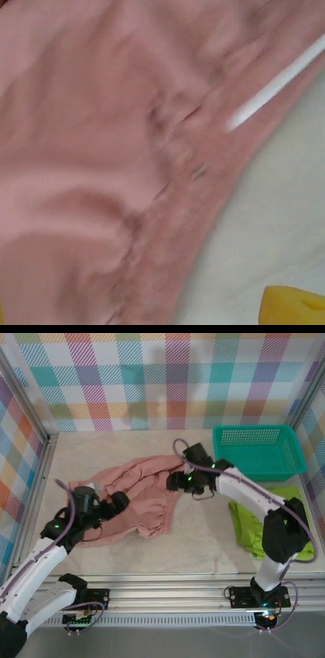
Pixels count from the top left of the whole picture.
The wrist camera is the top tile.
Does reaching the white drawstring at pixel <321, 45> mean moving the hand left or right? Right.
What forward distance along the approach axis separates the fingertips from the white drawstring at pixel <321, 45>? 12.4 cm.
